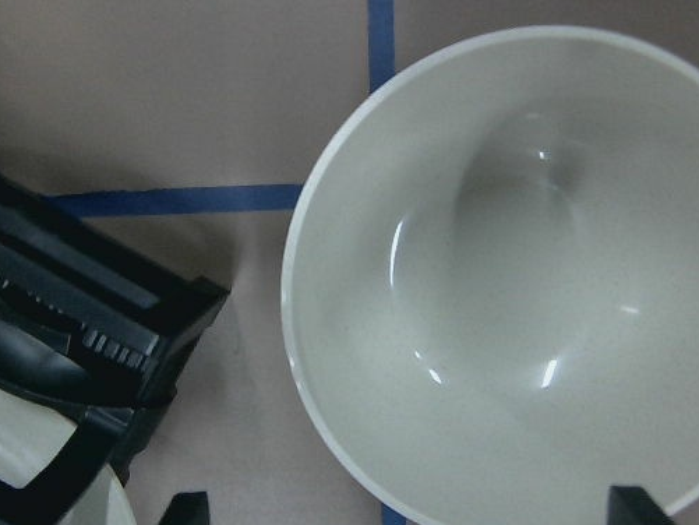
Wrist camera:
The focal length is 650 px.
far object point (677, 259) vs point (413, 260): Point (413, 260)
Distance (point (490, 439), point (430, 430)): 2.3 cm
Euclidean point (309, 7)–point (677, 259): 16.0 cm
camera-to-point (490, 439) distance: 23.1 cm
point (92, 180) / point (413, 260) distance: 12.8 cm
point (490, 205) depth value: 25.0 cm
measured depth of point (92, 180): 25.1 cm
